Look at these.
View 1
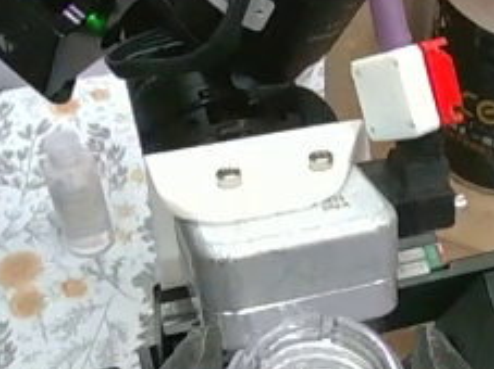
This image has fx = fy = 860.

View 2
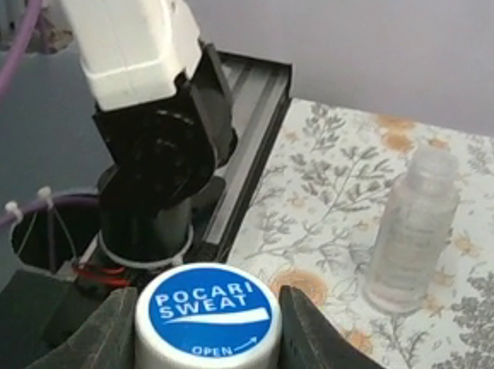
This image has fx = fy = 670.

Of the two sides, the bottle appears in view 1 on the left.
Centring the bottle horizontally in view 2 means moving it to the left.
